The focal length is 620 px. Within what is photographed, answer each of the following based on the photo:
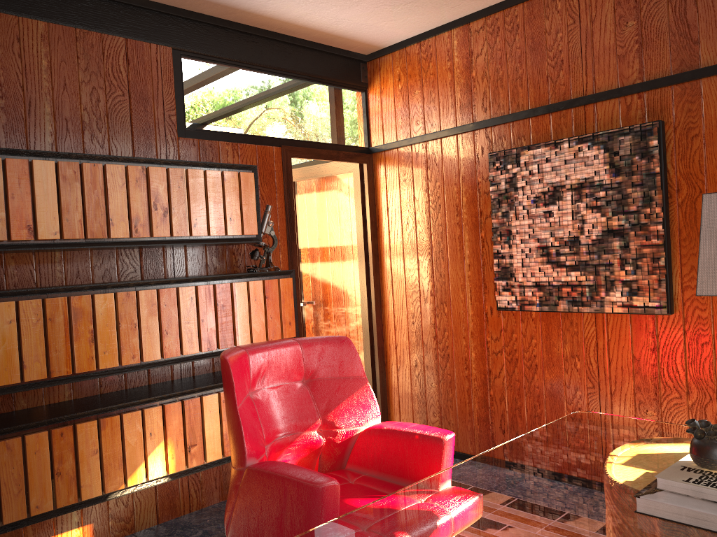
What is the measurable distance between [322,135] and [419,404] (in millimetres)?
1808

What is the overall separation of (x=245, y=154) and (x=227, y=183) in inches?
19.7

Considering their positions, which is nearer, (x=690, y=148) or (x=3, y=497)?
(x=3, y=497)

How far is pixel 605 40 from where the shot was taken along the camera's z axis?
117 inches

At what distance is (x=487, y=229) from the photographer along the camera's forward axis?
351 centimetres

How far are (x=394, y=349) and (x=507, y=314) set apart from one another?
0.92 metres

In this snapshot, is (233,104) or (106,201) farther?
(233,104)

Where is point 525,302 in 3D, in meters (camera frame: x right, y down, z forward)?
(0.88, 0.18, 3.29)

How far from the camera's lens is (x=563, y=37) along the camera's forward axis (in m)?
3.12

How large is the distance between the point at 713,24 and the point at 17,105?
2984 mm

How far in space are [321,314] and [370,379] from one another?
0.59 meters

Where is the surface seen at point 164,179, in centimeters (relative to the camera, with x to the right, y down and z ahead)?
(-87, -40, 277)

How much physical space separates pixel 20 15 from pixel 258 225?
4.50 feet

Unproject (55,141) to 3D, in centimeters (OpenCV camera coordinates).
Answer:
(-135, -57, 277)

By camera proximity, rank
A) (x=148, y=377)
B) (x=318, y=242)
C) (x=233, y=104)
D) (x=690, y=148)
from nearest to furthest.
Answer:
(x=690, y=148)
(x=148, y=377)
(x=233, y=104)
(x=318, y=242)

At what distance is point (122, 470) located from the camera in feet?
8.56

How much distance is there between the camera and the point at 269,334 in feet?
10.3

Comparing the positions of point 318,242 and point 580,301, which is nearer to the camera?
point 580,301

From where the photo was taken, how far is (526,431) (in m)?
3.40

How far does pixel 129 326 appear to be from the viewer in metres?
2.64

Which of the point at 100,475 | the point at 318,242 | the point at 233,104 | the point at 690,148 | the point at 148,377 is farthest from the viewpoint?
the point at 318,242

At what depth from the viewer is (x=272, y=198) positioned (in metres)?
3.57

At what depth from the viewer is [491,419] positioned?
3.56 m
